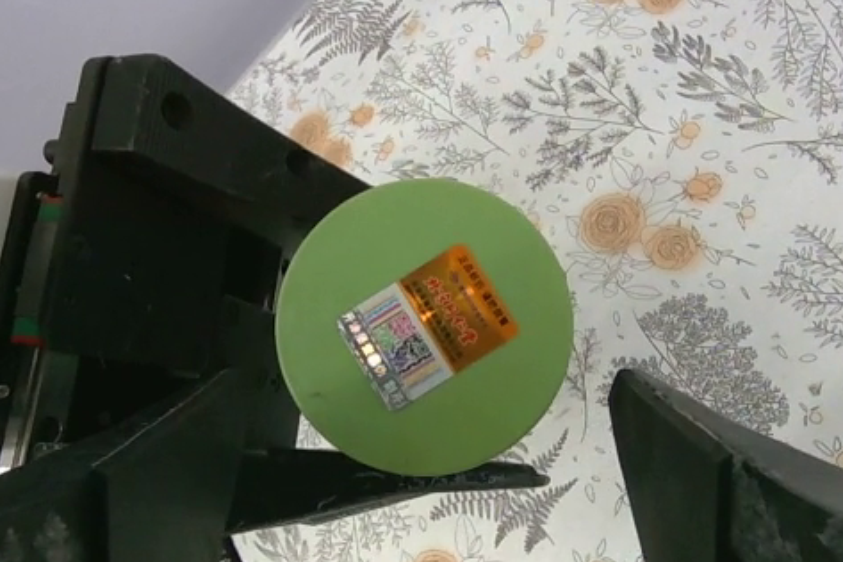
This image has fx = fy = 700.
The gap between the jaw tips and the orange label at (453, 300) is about 42 millimeters.
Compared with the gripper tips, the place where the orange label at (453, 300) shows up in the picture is higher.
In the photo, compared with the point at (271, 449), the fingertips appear higher.
